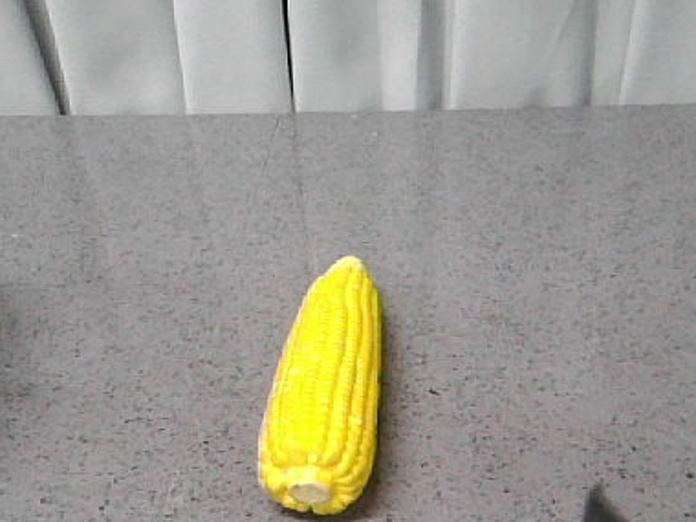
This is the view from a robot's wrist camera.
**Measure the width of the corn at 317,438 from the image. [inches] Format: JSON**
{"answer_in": 1.9}

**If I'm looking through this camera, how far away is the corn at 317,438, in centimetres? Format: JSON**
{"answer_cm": 37.7}

